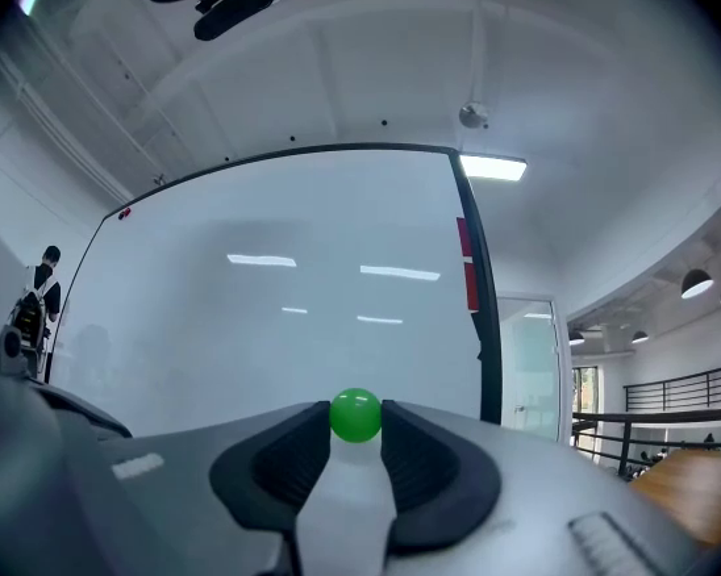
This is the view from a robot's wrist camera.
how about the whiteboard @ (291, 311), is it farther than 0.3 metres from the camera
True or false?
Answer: False.
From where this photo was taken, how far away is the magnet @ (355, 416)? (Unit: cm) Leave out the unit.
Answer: 9.9
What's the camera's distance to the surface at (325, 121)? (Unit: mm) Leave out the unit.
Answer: 1778
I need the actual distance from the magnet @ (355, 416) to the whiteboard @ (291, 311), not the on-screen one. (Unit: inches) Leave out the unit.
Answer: 4.7
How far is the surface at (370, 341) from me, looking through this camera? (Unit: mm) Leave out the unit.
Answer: 169
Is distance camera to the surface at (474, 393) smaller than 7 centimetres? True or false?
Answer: False.
